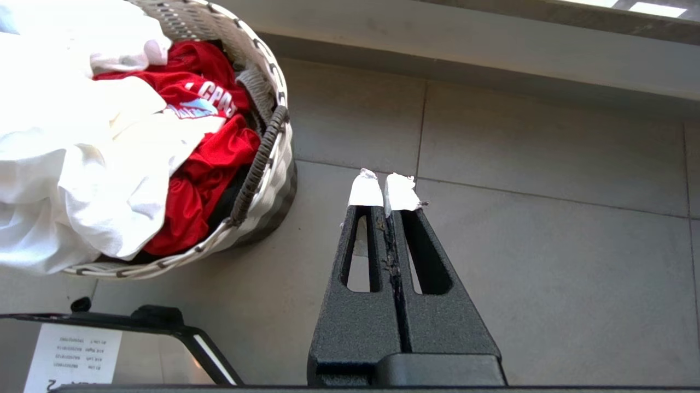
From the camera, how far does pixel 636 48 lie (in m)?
0.61

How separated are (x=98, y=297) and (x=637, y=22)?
1031mm

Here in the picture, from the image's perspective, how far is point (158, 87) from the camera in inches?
15.89

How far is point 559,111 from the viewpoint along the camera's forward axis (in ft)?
2.43

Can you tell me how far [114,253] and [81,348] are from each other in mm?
165

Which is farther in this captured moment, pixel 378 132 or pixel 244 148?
pixel 378 132

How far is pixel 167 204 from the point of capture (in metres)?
0.35

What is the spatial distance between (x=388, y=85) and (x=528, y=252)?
1.444 ft

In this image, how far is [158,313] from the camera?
54.9 cm

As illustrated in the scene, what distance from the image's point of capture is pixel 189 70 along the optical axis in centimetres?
43.7

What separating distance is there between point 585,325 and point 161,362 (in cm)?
71.6

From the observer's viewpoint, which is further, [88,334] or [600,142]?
[600,142]

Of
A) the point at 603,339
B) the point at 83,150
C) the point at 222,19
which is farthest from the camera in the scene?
the point at 603,339

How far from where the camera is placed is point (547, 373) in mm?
648

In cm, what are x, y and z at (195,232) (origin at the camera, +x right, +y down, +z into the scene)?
(-16.2, 3.6, 37.1)

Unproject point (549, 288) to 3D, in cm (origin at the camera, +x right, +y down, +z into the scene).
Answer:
(38.5, 17.3, 67.8)

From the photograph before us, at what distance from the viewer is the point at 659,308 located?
0.68 m

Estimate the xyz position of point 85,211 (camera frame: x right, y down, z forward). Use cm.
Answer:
(-23.3, 1.1, 31.0)

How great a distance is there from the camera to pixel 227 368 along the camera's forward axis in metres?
0.46

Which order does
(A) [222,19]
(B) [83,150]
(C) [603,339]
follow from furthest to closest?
(C) [603,339] > (A) [222,19] > (B) [83,150]

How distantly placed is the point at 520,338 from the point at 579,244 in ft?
0.72

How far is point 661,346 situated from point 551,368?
219 mm

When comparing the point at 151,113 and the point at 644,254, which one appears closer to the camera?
the point at 151,113
